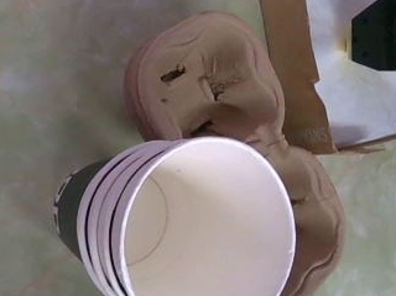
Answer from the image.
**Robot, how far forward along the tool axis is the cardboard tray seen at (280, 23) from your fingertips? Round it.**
33 centimetres.

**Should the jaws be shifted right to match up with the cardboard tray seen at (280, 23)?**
Yes.

